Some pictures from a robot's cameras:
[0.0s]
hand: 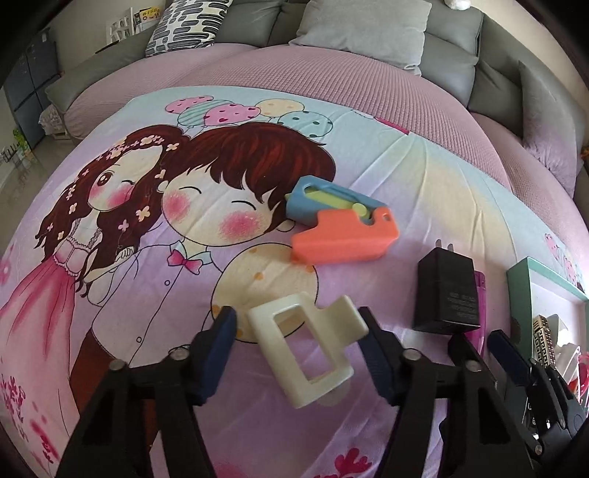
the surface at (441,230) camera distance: 0.159 m.
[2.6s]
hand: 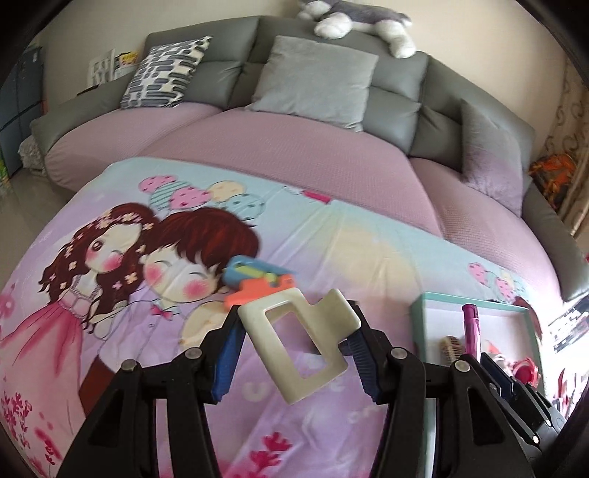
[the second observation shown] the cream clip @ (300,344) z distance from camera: 0.203 m.
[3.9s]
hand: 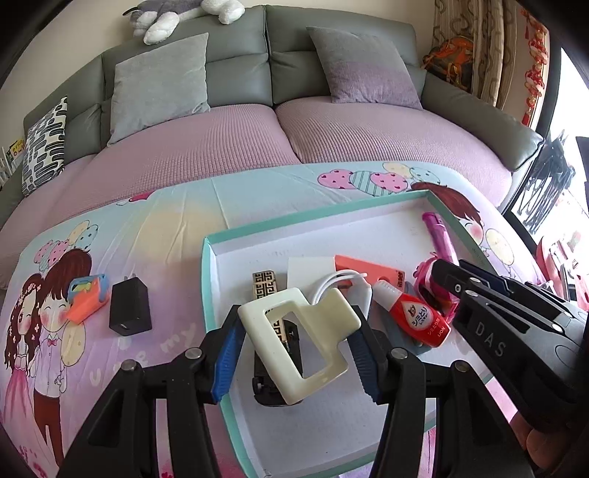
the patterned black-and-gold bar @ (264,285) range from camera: 0.190 m.
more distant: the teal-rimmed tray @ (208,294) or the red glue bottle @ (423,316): The teal-rimmed tray.
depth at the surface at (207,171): 0.374 m.
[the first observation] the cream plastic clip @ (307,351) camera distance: 0.116 m.
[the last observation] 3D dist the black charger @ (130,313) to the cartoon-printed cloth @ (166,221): 0.146 m.
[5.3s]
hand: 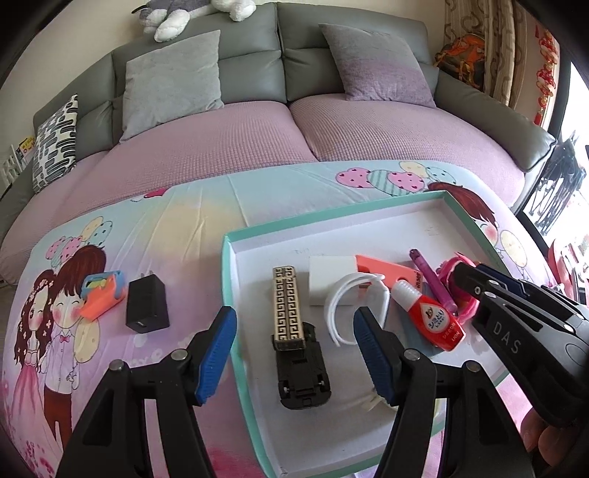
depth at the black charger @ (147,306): 0.179 m.
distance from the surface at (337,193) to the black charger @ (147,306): 0.262 m.
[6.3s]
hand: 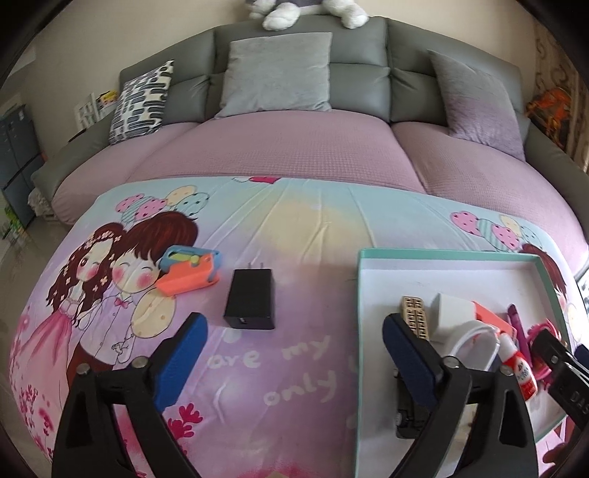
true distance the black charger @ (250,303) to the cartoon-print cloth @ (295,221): 0.130 m.
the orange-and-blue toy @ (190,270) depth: 0.217 m.
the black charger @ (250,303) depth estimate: 0.186 m.
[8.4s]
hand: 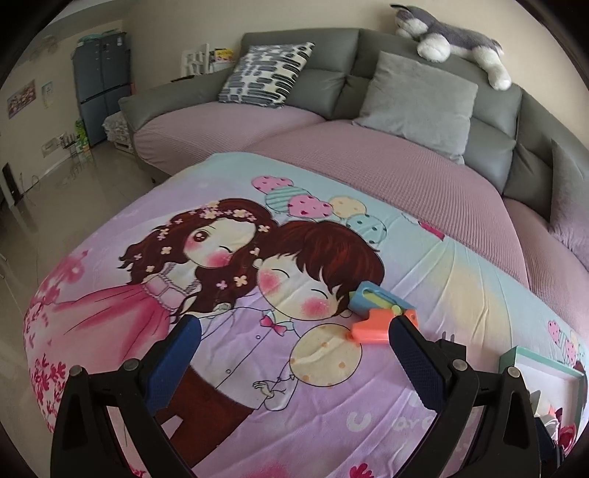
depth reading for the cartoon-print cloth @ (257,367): 0.177 m.
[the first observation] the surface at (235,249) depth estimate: 0.142 m.
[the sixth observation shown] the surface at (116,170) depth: 1.613 m.
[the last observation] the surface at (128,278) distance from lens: 0.219 m.
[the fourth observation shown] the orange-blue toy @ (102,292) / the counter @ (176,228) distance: 0.130 m.
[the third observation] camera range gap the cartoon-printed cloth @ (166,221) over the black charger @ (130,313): 0.104 m.
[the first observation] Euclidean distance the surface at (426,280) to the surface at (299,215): 0.092 m.
